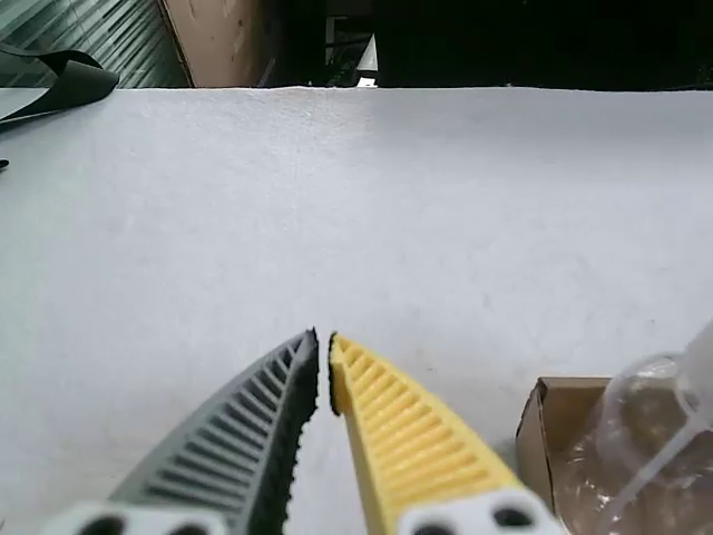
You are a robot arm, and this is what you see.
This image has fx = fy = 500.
Question: What's the z-distance of the point at (636, 236) from the camera in centimetres? Roughly is fine. Digits only.
Answer: 28

Question: The point at (628, 50) vs the point at (2, 245): is the first one farther from the camera? (Y/N)
Answer: Y

Question: How far are the point at (2, 245) and the point at (636, 236) from each other in centimetres? Roughly is fine. Digits only.
Answer: 36

Question: Can you tell if the point at (145, 360) is closer to the camera than the point at (67, 177)? (Y/N)
Answer: Y

Question: The point at (245, 305) — depth in centimetres? Roughly is fine. Digits only.
Answer: 26

